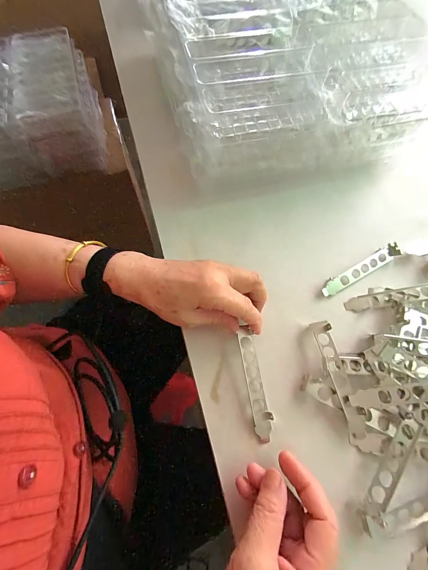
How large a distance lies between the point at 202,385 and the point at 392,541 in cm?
21.5

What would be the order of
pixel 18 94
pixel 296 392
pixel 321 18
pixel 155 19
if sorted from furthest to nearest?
1. pixel 18 94
2. pixel 155 19
3. pixel 321 18
4. pixel 296 392

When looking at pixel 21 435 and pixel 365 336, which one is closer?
pixel 21 435

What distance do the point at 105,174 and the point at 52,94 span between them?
0.656 ft

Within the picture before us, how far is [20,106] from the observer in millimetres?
590

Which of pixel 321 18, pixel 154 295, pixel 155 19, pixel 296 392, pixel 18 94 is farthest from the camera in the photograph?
pixel 18 94

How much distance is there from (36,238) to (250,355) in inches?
11.27

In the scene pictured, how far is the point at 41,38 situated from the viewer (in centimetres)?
68.2

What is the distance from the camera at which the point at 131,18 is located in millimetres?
541

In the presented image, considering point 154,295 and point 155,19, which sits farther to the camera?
point 155,19

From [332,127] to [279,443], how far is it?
36.6 cm

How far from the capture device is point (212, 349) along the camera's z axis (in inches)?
12.86

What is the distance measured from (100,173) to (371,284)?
2.301 ft

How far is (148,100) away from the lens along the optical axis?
0.675 meters

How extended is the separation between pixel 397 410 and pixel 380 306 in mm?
117

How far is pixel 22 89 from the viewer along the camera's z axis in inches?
23.94

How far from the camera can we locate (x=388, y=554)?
25.9 centimetres

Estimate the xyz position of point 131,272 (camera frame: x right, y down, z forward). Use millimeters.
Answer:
(-86, -14, 283)

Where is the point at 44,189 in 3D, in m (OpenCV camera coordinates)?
(-0.457, -0.258, 0.714)

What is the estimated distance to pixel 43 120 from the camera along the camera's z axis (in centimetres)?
57.7

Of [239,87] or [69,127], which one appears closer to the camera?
[239,87]

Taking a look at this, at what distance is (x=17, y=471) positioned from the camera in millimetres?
187

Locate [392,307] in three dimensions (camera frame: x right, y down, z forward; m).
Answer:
(0.220, 0.027, 0.345)
